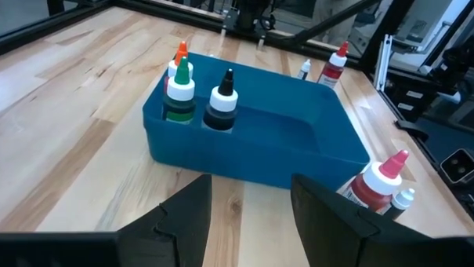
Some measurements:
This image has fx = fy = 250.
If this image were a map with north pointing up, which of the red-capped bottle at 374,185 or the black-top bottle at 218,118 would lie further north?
the black-top bottle
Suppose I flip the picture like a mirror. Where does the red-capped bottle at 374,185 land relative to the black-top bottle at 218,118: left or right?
left
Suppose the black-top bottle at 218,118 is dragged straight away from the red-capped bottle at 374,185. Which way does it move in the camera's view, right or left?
left
